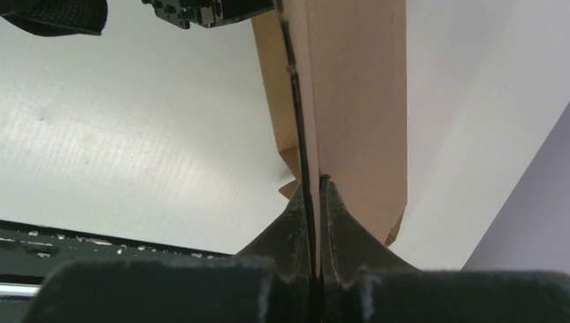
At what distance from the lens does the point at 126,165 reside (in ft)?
1.037

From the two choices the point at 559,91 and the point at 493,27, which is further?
the point at 559,91

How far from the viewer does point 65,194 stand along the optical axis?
30.7 cm

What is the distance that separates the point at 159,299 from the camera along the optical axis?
0.107ft

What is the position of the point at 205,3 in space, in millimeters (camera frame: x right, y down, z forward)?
(-45, -91, 219)

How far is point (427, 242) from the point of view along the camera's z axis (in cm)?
54.4

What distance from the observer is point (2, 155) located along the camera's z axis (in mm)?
278

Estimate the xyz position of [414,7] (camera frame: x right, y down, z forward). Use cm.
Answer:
(12.9, -15.4, 36.3)

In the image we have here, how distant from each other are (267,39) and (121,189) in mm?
169

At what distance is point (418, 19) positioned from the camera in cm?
37.1

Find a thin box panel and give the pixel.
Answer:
(358, 65)

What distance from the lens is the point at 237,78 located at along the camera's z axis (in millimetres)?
321

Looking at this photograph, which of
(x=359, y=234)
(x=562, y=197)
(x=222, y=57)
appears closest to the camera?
(x=359, y=234)

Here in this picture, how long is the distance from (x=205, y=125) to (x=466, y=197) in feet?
1.322

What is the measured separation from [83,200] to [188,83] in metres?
0.122

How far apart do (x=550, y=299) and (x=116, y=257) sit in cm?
36.3

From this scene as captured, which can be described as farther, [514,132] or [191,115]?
[514,132]

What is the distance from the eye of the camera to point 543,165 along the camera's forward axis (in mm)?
595
